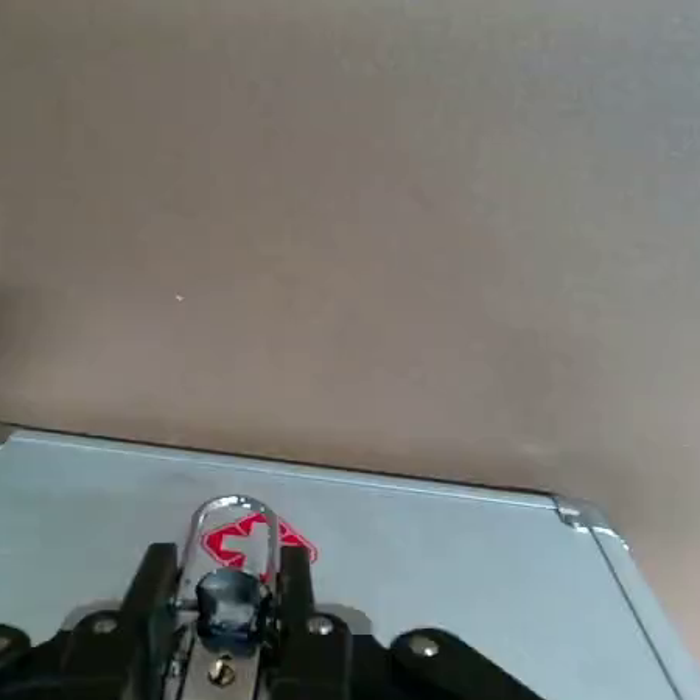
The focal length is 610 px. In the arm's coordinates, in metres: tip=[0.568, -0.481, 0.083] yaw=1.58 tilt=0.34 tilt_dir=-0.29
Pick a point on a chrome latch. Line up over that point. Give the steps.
Chrome latch: pixel (221, 672)
Spot straight below the gripper: (230, 577)
Offset right in the image ≈ 0.003 m
Offset up in the image ≈ 0.005 m, ignoring height (the point only appears below the landing spot because of the viewpoint)
Image right, in the arm's axes = (cos(yaw), sin(yaw)) = (cos(1.58), sin(1.58)) = (-0.009, 1.000)
Image up, in the arm's axes = (-sin(yaw), cos(yaw)) = (-1.000, -0.009)
Move = offset right · image right + offset up · image up = 0.003 · (-0.009, 1.000) + 0.005 · (-1.000, -0.009) = (-0.005, 0.003) m
Target = tip + move = (0.568, -0.481) + (-0.005, 0.003) = (0.563, -0.478) m
Length of the move = √((-0.005)² + 0.003²) = 0.006 m
Lined up before the move (within 0.02 m)? 0.006 < 0.02, so yes
